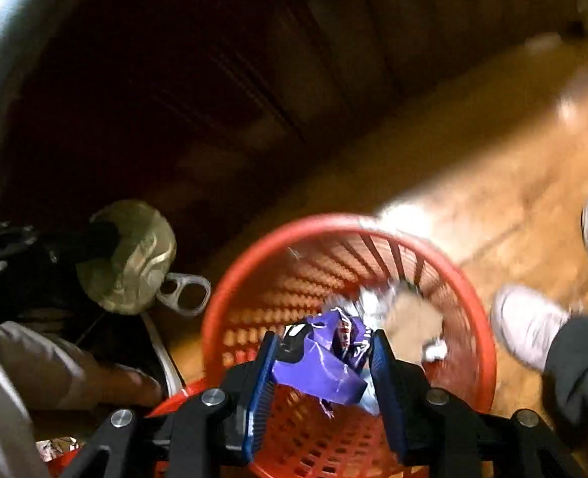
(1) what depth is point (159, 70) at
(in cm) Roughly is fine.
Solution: around 27cm
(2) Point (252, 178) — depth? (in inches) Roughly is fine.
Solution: around 20in
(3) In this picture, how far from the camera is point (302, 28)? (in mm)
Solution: around 302mm
